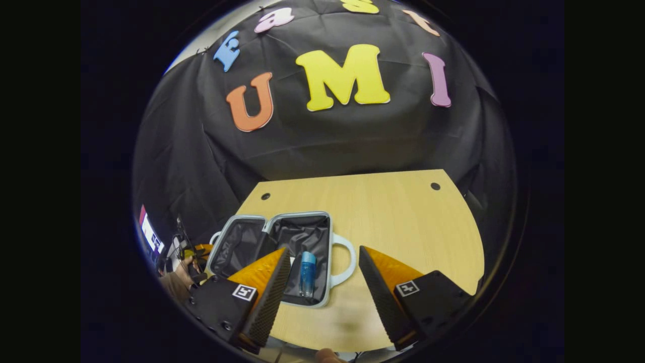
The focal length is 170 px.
Operator: At what distance from the camera does the blue skincare bottle located at (307,273) appear?
A. 62 cm B. 35 cm
Robot: B.
Operator: Determine the distance from the suitcase located at (322,222) to the blue skincare bottle located at (307,273).
A. 10 cm B. 5 cm C. 20 cm D. 3 cm
Robot: C.
Operator: Which has more distance from the camera: the suitcase located at (322,222) or point (292,129)?
A. the suitcase located at (322,222) B. point (292,129)
Robot: B.
Operator: Is it the case that point (238,117) lies farther from the camera than point (376,287)?
A. No B. Yes
Robot: B.
Operator: How far is point (425,220) from where the picture was taken?
A. 11 cm B. 45 cm C. 22 cm D. 6 cm
Robot: B.
Operator: From where this photo was taken, how far away is point (310,182)?
A. 42 cm B. 80 cm C. 22 cm D. 12 cm
Robot: B.
